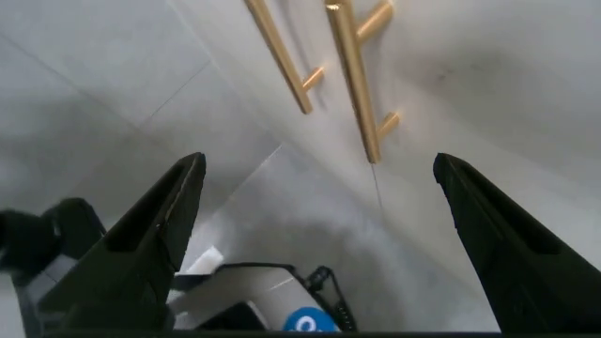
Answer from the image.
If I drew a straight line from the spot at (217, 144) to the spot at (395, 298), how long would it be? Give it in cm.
About 56.9 cm
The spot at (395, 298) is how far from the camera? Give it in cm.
About 70.9 cm
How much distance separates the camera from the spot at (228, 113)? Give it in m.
About 0.751 m
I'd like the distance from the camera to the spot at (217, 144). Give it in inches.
About 31.1 in
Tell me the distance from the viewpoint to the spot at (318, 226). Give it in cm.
About 83.2 cm
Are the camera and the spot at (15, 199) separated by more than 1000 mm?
No
